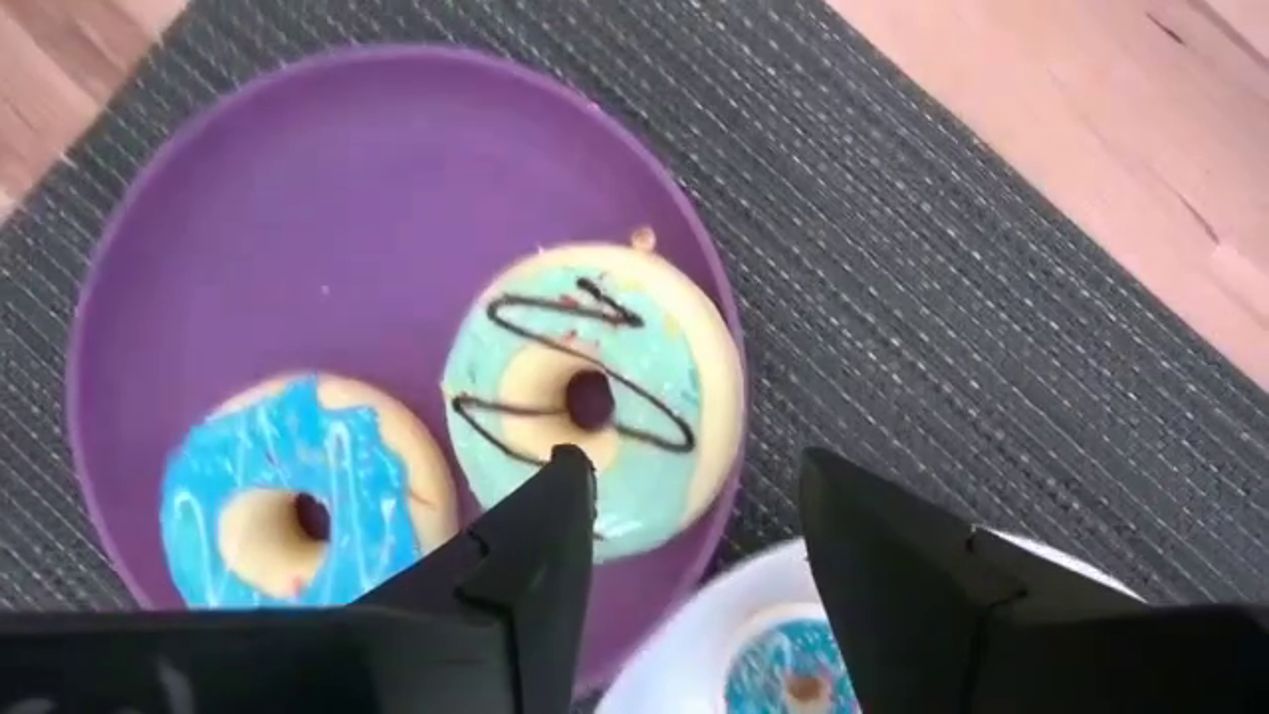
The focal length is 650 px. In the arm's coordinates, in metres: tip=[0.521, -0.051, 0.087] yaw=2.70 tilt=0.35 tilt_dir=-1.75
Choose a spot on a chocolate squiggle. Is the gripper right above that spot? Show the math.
Chocolate squiggle: pixel (651, 395)
Where the gripper would land: (699, 443)
Gap right in the image ≈ -0.012 m
Gap up in the image ≈ 0.011 m
Image right, in the arm's axes = (cos(yaw), sin(yaw)) = (cos(2.70), sin(2.70)) = (-0.904, 0.427)
Image up, in the arm's axes = (-sin(yaw), cos(yaw)) = (-0.427, -0.904)
Move = gap right × image right + gap up × image up = -0.012 × (-0.904, 0.427) + 0.011 × (-0.427, -0.904) = (0.006, -0.015) m
Target = tip + move = (0.521, -0.051) + (0.006, -0.015) = (0.527, -0.066) m
Distance to move = √(0.006² + (-0.015)²) = 0.016 m
Lined up (within 0.02 m)? 0.016 < 0.02, so yes
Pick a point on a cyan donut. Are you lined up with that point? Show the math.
Cyan donut: pixel (298, 518)
Where the gripper would land: (699, 443)
Gap right in the image ≈ -0.116 m
Gap up in the image ≈ -0.027 m
Image right, in the arm's axes = (cos(yaw), sin(yaw)) = (cos(2.70), sin(2.70)) = (-0.904, 0.427)
Image up, in the arm's axes = (-sin(yaw), cos(yaw)) = (-0.427, -0.904)
Move = gap right × image right + gap up × image up = -0.116 × (-0.904, 0.427) + (-0.027) × (-0.427, -0.904) = (0.116, -0.025) m
Target = tip + move = (0.521, -0.051) + (0.116, -0.025) = (0.637, -0.076) m
Distance to move = √(0.116² + (-0.025)²) = 0.119 m
Lined up (within 0.02 m)? 0.119 ≥ 0.02, so no
